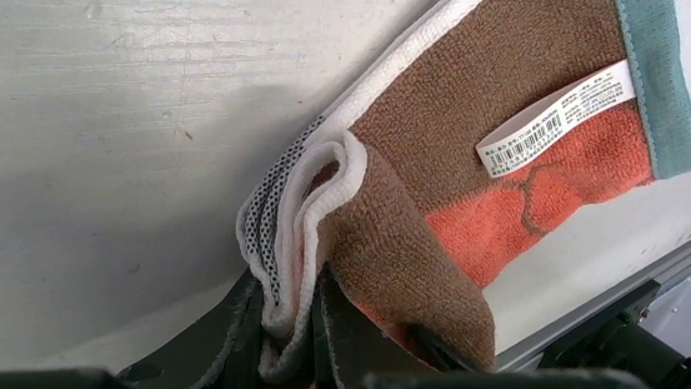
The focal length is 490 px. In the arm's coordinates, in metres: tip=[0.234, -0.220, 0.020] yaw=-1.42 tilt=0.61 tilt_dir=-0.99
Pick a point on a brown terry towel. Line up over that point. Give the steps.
Brown terry towel: at (416, 222)
Going straight down, the gripper lands at: (274, 243)
Gap right in the image ~ 0.033 m
Gap up in the image ~ 0.013 m
Image right, in the arm's axes = (cos(yaw), sin(yaw)) = (cos(-1.42), sin(-1.42)) = (0.150, -0.989)
Image up, in the arm's axes = (-sin(yaw), cos(yaw)) = (0.989, 0.150)
Move = gap right * image right + gap up * image up = 0.033 * (0.150, -0.989) + 0.013 * (0.989, 0.150) = (0.018, -0.031) m
Target = tip + move = (0.234, -0.220) + (0.018, -0.031) = (0.252, -0.251) m
Length of the move = sqrt(0.018**2 + (-0.031)**2) = 0.036 m
Lined up already (within 0.02 m)? 0.036 >= 0.02, so no
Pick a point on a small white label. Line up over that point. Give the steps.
Small white label: at (541, 124)
Going straight down, the gripper lands at: (274, 243)
Gap right in the image ~ 0.088 m
Gap up in the image ~ 0.030 m
Image right, in the arm's axes = (cos(yaw), sin(yaw)) = (cos(-1.42), sin(-1.42)) = (0.150, -0.989)
Image up, in the arm's axes = (-sin(yaw), cos(yaw)) = (0.989, 0.150)
Move = gap right * image right + gap up * image up = 0.088 * (0.150, -0.989) + 0.030 * (0.989, 0.150) = (0.043, -0.083) m
Target = tip + move = (0.234, -0.220) + (0.043, -0.083) = (0.277, -0.303) m
Length of the move = sqrt(0.043**2 + (-0.083)**2) = 0.093 m
Lined up already (within 0.02 m)? 0.093 >= 0.02, so no
